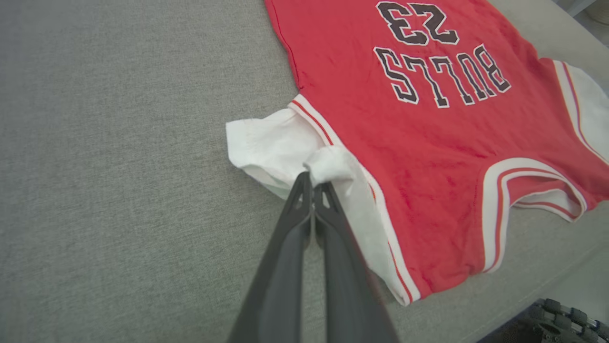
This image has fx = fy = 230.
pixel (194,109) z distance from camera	167 mm
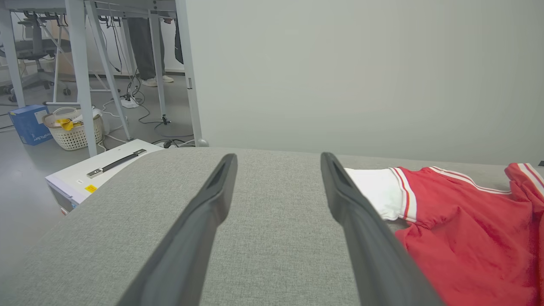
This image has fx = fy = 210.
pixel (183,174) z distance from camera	351 mm
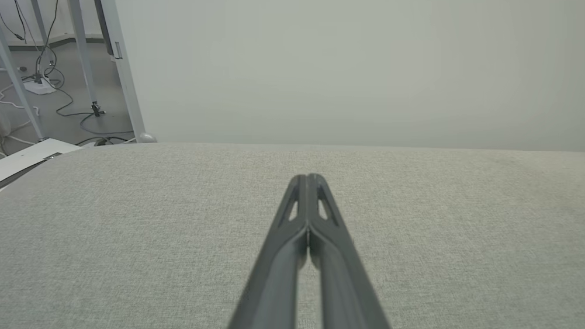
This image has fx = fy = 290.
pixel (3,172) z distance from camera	614 mm
